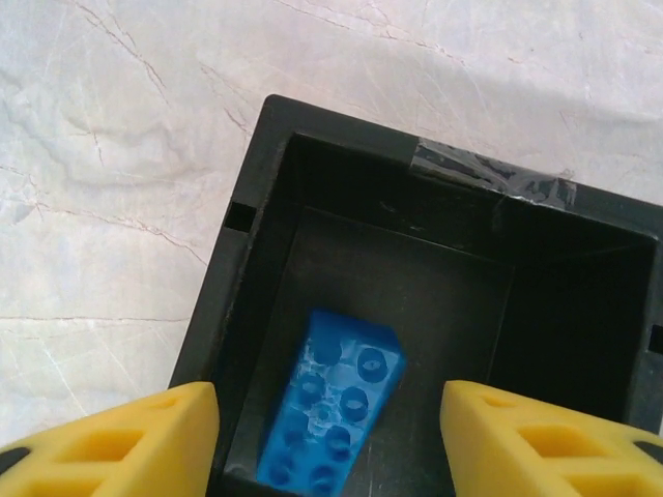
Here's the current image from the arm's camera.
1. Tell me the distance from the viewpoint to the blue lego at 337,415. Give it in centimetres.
Roughly 13.5 cm.
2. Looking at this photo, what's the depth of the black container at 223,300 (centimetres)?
I'd estimate 10.1 cm.
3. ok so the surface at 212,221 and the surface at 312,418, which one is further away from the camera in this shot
The surface at 212,221, I'd say.
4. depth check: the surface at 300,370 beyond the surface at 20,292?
No
